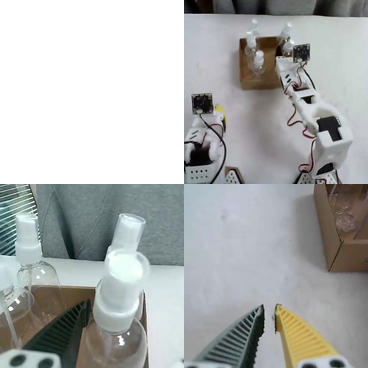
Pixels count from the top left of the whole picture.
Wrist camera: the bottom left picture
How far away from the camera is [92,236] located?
0.367 metres

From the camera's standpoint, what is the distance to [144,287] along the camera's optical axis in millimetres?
285

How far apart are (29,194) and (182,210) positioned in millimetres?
986

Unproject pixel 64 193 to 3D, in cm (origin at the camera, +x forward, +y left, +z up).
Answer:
(33.7, 5.3, 15.9)

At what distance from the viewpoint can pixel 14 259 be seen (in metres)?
0.429

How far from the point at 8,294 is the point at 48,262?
0.259m

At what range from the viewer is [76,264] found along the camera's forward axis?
368mm

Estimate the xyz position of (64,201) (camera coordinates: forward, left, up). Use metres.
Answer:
(0.347, 0.055, 0.149)

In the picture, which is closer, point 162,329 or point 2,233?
point 162,329

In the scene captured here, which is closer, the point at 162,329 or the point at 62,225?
the point at 162,329

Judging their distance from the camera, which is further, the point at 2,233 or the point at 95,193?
the point at 2,233

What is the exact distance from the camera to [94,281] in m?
0.315

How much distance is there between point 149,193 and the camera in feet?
0.894

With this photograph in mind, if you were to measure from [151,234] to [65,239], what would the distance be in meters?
0.186

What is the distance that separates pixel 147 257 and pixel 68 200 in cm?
18.8

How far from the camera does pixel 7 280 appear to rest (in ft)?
0.428

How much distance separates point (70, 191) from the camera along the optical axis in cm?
32.9
